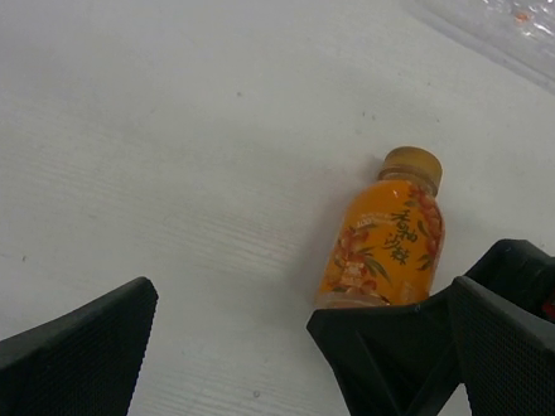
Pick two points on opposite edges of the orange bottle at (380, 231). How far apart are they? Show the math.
True size ~ 5.9 cm
Endpoints: (344, 221), (441, 249)
Size in pixels = sqrt((441 - 344)**2 + (249 - 221)**2) = 101 px
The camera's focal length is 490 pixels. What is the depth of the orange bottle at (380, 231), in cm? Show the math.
Distance from the camera = focal length * true size / size in pixels = 490 * 5.9 / 101 = 28.6 cm
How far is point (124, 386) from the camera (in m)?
0.132
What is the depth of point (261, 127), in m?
0.318
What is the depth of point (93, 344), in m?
0.116
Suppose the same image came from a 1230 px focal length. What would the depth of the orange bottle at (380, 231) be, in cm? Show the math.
Distance from the camera = focal length * true size / size in pixels = 1230 * 5.9 / 101 = 71.9 cm
